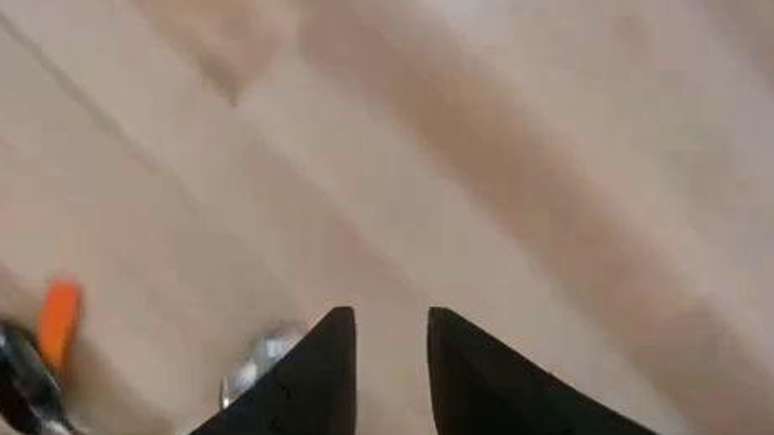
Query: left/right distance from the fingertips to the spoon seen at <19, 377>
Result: left by 6.6 in
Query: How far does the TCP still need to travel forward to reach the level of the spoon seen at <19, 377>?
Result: 4.9 in
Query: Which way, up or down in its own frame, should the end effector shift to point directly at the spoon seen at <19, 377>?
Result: down
